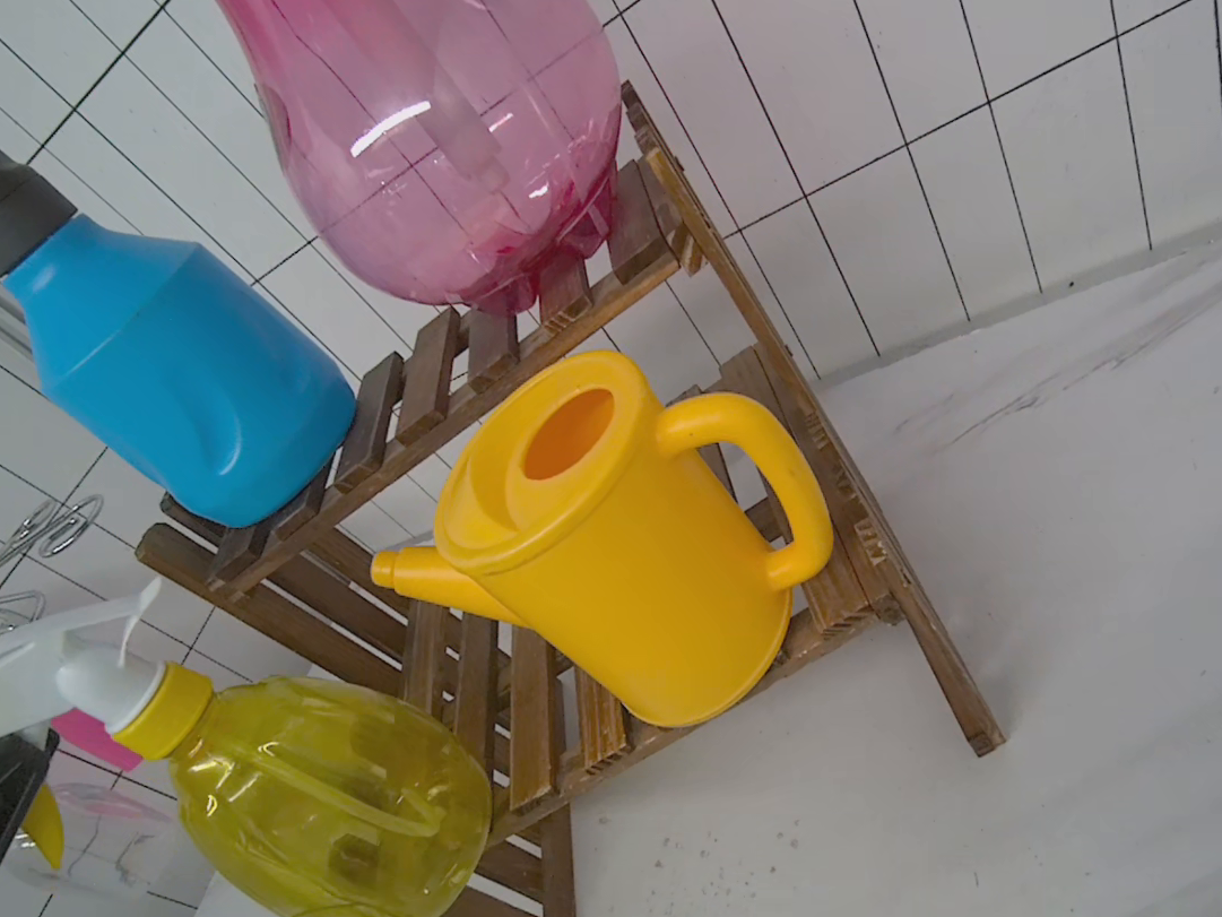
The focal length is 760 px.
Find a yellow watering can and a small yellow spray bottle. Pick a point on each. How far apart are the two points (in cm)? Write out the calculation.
Yellow watering can: pixel (601, 544), depth ≈ 25.2 cm
Small yellow spray bottle: pixel (330, 789), depth ≈ 28.9 cm
Difference in the image plane ≈ 13.9 cm
Depth difference = 28.9 - 25.2 = 3.7 cm
Straight-line distance = √(difference in the image plane² + depth difference²) = √(13.9² + 3.7²) = 14.4 cm
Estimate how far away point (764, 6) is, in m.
0.48
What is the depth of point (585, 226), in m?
0.32
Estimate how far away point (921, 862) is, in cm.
39.2
